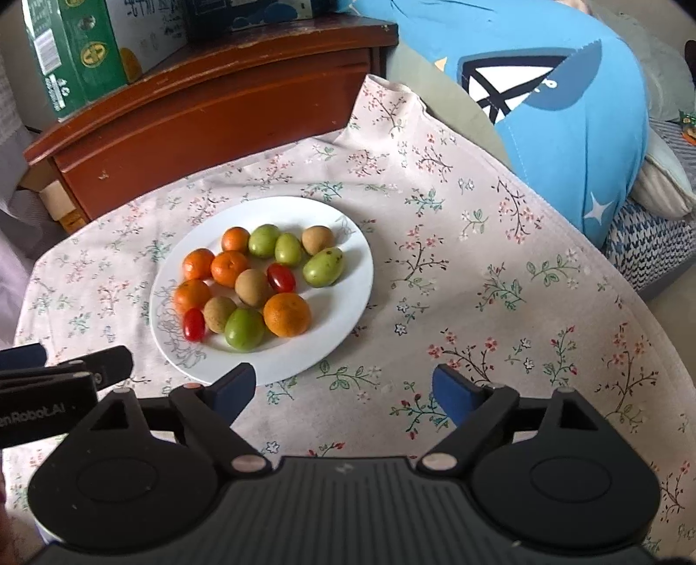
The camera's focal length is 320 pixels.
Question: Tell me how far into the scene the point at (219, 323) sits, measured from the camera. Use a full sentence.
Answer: The range from the camera to the point at (219, 323) is 23.9 cm.

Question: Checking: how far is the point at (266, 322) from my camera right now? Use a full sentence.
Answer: The distance from the camera to the point at (266, 322) is 23.5 cm.

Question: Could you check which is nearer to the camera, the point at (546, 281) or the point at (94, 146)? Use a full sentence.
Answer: Looking at the point at (546, 281) and the point at (94, 146), the camera sits closer to the point at (546, 281).

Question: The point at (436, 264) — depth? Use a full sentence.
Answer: Measured from the camera, the point at (436, 264) is 28.8 cm away.

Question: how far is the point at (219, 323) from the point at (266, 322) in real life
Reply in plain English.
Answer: Straight-line distance, the point at (266, 322) to the point at (219, 323): 3.9 cm.

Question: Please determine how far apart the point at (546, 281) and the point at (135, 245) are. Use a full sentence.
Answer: The vector from the point at (546, 281) to the point at (135, 245) has a length of 43.2 cm.

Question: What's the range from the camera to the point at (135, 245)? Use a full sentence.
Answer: In camera coordinates, the point at (135, 245) has a depth of 33.5 cm.

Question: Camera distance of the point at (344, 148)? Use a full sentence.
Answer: Judging by eye, the point at (344, 148) is 38.9 cm from the camera.

